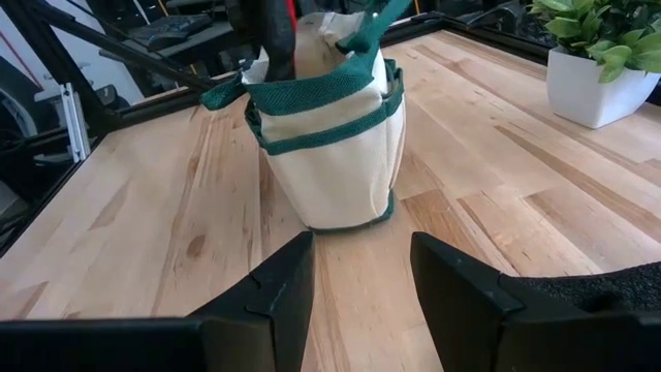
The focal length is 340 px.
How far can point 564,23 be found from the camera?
284mm

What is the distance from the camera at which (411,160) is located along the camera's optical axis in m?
0.355

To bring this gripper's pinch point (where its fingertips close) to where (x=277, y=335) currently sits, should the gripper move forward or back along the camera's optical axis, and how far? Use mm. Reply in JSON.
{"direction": "back", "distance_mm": 47}

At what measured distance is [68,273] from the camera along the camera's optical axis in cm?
34.4

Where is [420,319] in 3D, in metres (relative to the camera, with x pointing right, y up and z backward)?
(0.054, -0.084, -0.214)

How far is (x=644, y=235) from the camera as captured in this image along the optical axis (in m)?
0.223

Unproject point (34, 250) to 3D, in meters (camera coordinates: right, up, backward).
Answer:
(-0.361, -0.075, -0.395)

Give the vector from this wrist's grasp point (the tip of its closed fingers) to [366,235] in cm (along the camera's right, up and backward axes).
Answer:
(1.4, -2.1, -17.6)

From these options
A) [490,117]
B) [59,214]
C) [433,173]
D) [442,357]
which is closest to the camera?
[442,357]

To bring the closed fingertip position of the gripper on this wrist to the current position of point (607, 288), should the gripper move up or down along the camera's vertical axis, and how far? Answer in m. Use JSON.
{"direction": "down", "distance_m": 0.036}

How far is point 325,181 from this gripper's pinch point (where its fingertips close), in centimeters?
13.3

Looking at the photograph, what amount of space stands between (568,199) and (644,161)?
3.17 inches

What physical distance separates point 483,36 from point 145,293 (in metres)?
0.635

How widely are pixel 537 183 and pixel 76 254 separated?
18.66 inches

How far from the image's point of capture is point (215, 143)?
0.517 metres

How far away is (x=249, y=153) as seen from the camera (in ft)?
1.509

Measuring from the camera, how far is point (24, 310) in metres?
0.314

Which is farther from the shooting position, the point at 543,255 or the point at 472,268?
the point at 543,255

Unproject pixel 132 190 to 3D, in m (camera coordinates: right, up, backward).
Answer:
(-0.281, -0.004, -0.458)

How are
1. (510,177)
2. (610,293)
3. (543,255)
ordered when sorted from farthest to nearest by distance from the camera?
(510,177) > (543,255) > (610,293)

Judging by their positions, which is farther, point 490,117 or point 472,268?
point 490,117

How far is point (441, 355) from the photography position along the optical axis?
0.278 ft

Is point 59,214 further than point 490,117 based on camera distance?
Yes

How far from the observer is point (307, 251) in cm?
9.0

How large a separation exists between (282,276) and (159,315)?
0.826ft

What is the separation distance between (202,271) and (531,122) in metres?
0.365

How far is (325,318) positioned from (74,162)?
23.69 inches
